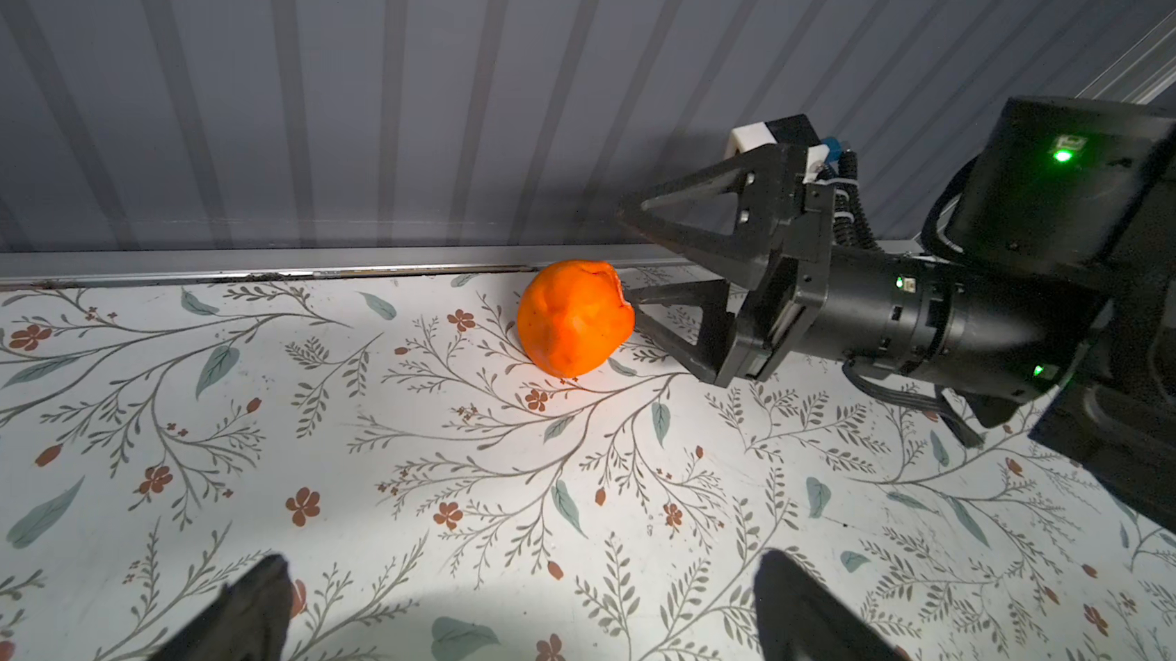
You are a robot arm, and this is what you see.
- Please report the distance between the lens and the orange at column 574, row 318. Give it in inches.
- approx. 11.0 inches
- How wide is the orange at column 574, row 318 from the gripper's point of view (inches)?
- approx. 2.8 inches
